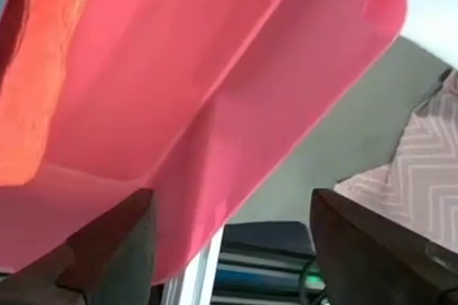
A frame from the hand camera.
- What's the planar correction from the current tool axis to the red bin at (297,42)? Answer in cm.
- 3.7cm to the right / 3.0cm up
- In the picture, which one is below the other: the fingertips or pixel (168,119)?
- the fingertips
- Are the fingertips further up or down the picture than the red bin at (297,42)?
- down
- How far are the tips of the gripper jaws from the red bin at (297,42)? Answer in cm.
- about 11.4cm
